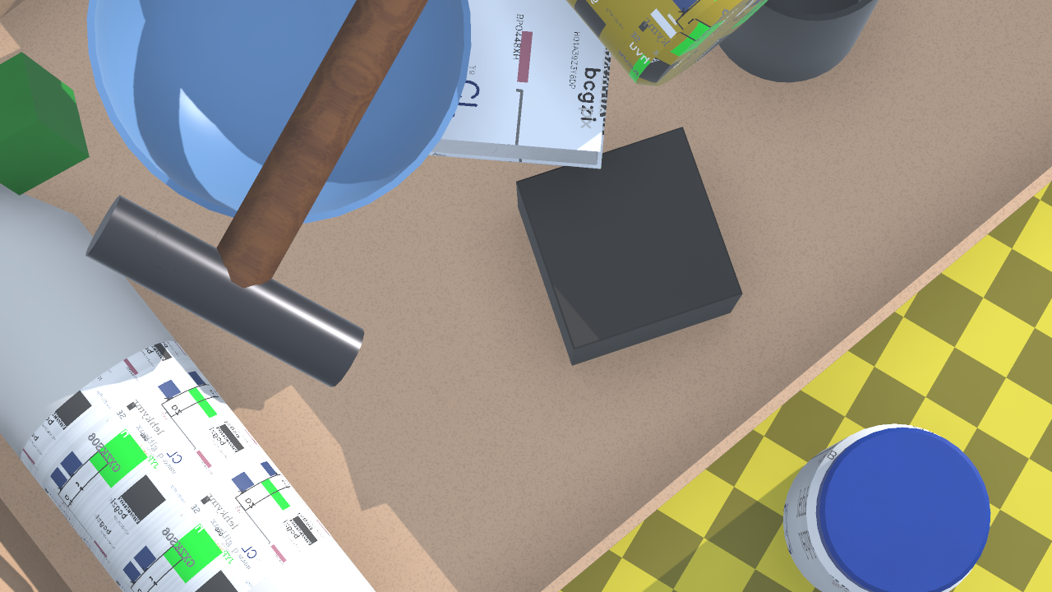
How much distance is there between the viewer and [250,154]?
2.700 ft

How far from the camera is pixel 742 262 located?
0.916m

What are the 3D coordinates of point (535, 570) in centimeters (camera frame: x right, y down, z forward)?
(0.4, 13.1, 89.3)

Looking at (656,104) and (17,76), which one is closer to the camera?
(17,76)

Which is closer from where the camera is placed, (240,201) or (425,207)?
(240,201)

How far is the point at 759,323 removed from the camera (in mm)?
911

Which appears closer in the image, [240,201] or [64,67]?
[240,201]

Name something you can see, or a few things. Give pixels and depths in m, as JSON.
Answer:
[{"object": "box", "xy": [628, 247], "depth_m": 0.858}, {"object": "cube", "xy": [36, 125], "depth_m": 0.827}]

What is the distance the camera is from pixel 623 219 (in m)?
0.860

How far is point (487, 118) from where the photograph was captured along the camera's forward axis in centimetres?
83.7

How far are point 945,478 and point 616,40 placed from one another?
23.1cm

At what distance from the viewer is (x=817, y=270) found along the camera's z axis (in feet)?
3.003

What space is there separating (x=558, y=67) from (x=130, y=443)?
25.1cm

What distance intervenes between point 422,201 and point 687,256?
144 mm

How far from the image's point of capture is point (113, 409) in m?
0.820

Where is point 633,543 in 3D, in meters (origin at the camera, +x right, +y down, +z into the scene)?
(0.051, 0.118, 0.898)

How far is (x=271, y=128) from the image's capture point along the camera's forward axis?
2.732 feet

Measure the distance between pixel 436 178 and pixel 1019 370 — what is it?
299mm
